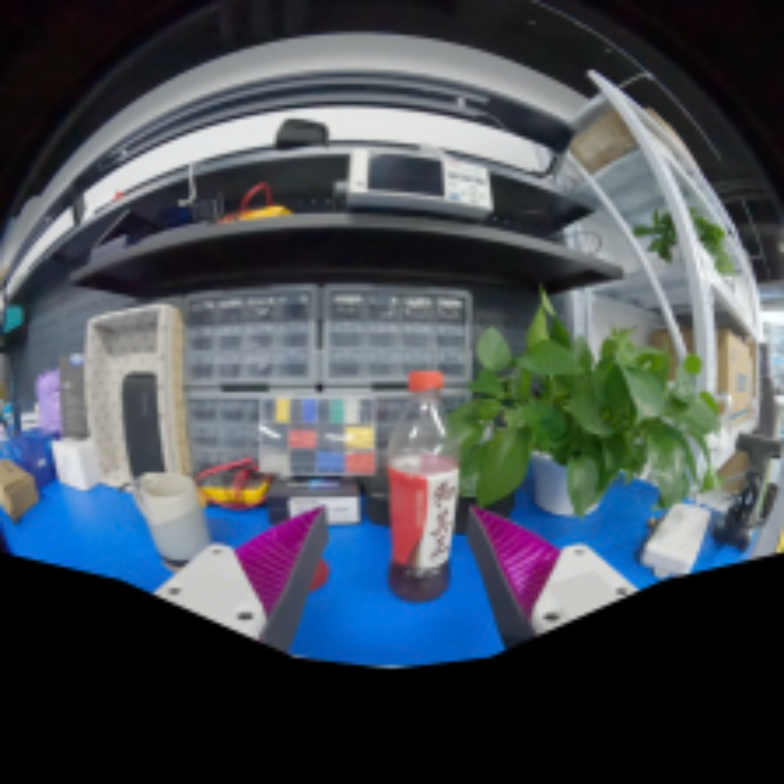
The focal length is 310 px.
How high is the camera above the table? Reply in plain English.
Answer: The camera is at 24.0 cm.
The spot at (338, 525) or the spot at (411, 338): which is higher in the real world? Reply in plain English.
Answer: The spot at (411, 338) is higher.
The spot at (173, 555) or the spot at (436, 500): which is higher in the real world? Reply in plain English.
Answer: It's the spot at (436, 500).
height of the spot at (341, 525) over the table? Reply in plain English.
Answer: It's 0.0 cm up.
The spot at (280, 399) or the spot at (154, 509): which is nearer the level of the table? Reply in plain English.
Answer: The spot at (154, 509) is lower.
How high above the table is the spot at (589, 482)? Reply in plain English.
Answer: It's 12.4 cm up.
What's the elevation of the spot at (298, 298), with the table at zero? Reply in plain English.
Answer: Its height is 36.0 cm.
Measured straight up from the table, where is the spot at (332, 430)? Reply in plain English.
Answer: Its height is 13.4 cm.
